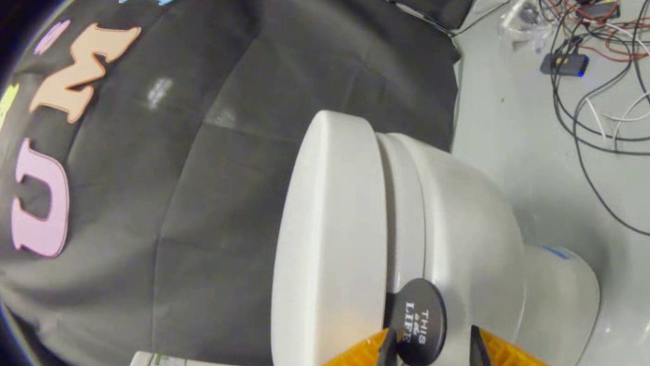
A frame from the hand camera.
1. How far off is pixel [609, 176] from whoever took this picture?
11.5 inches
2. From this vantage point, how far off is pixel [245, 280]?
25.4 inches
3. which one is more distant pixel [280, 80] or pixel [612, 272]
Pixel [280, 80]
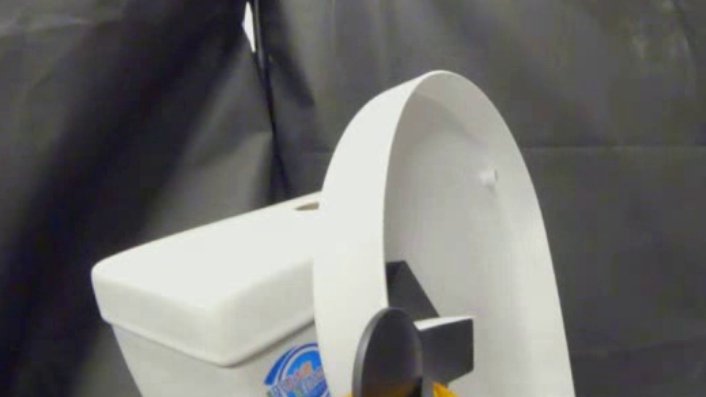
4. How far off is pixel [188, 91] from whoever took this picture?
19.8 inches
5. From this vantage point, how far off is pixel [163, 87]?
17.9 inches
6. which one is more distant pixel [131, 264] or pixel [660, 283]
Pixel [660, 283]
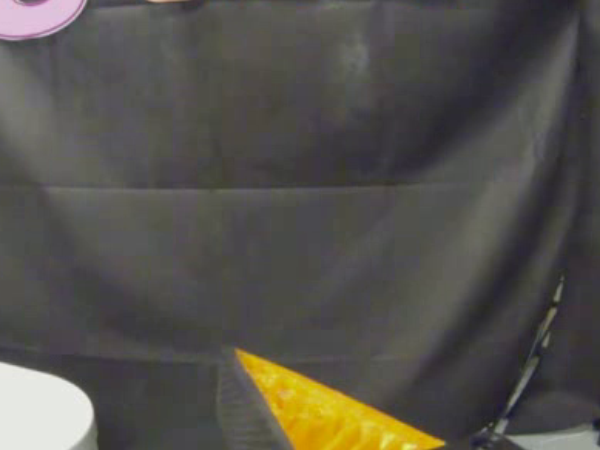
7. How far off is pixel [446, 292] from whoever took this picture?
35.4 inches
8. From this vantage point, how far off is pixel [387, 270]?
34.8 inches
